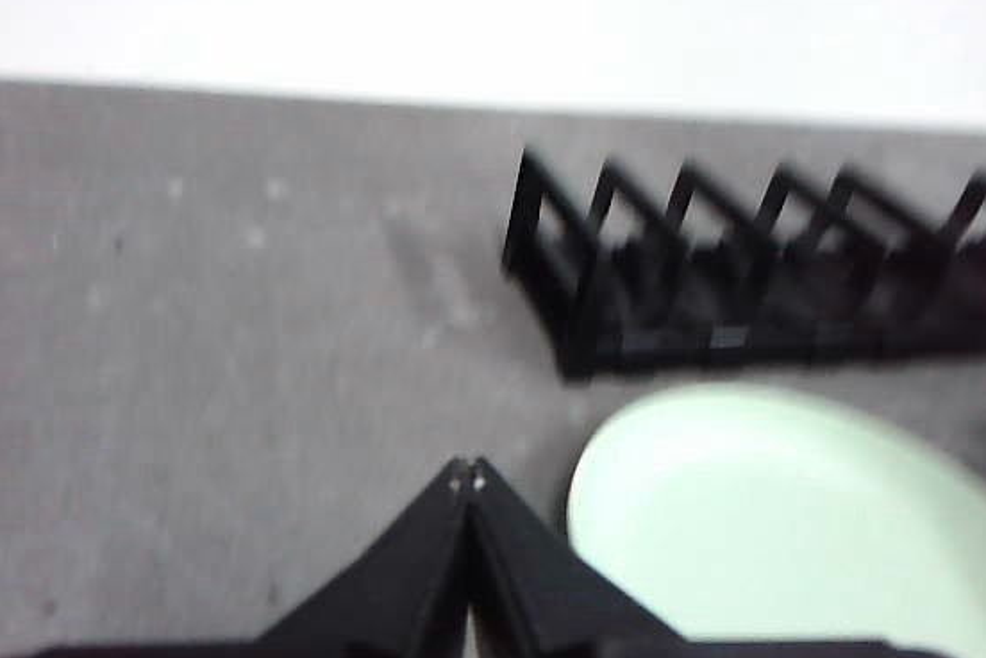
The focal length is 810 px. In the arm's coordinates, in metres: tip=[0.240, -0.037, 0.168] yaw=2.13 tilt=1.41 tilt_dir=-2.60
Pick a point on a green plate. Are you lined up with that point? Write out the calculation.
Green plate: pixel (776, 535)
Where the gripper would land if lowered straight down: below the image
Offset right in the image ≈ 0.153 m
Offset up in the image ≈ 0.166 m
Image right, in the arm's axes = (cos(yaw), sin(yaw)) = (cos(2.13), sin(2.13)) = (-0.531, 0.848)
Image up, in the arm's axes = (-sin(yaw), cos(yaw)) = (-0.848, -0.531)
Move = offset right × image right + offset up × image up = 0.153 × (-0.531, 0.848) + 0.166 × (-0.848, -0.531) = (-0.222, 0.042) m
Goal = tip + move = (0.240, -0.037) + (-0.222, 0.042) = (0.018, 0.005) m
Distance to move = √((-0.222)² + 0.042²) = 0.226 m
Lined up (within 0.02 m)? 0.226 ≥ 0.02, so no
